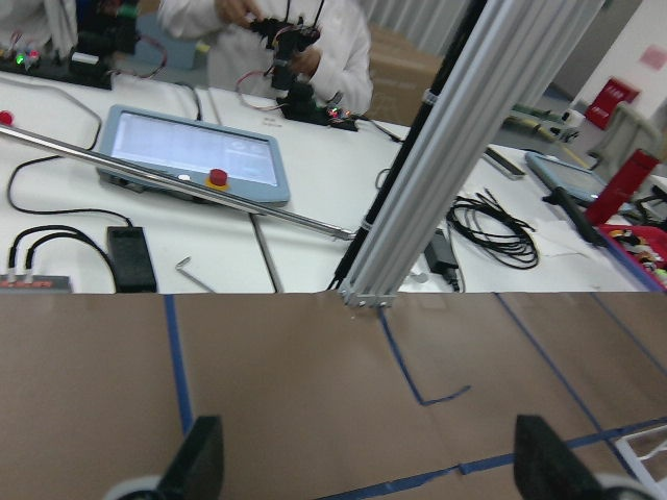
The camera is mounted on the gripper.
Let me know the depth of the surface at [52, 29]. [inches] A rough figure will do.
The z-distance from the camera to the surface at [52, 29] is 36 inches.
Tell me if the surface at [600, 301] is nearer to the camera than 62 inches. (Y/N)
Y
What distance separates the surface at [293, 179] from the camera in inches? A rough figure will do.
Measured from the camera, the surface at [293, 179] is 36 inches away.
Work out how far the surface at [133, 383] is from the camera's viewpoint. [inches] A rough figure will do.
The depth of the surface at [133, 383] is 17 inches.
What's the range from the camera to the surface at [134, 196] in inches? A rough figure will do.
The surface at [134, 196] sits 28 inches from the camera.
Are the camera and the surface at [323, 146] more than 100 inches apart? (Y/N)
N
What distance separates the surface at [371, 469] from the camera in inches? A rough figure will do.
Judging by eye, the surface at [371, 469] is 18 inches from the camera.
